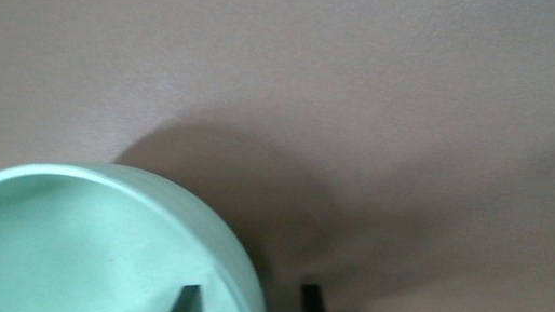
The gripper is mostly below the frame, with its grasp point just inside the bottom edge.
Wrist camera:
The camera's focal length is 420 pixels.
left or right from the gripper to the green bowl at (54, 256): left
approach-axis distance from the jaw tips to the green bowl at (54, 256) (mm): 8
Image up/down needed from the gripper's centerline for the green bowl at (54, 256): up
